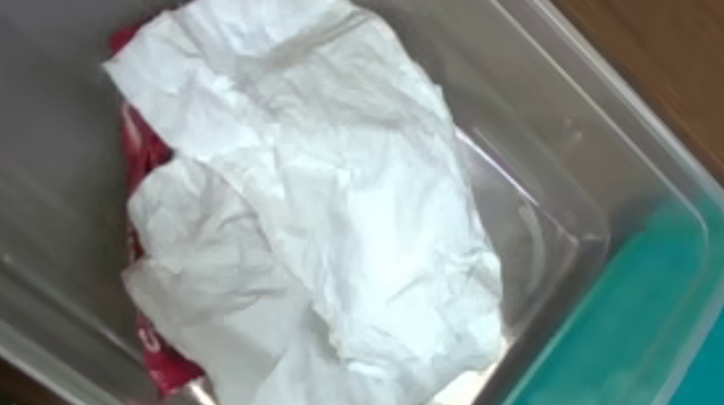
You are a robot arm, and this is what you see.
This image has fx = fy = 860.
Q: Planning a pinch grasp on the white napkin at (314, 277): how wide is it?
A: 17.6 cm
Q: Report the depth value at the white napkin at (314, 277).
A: 30.5 cm
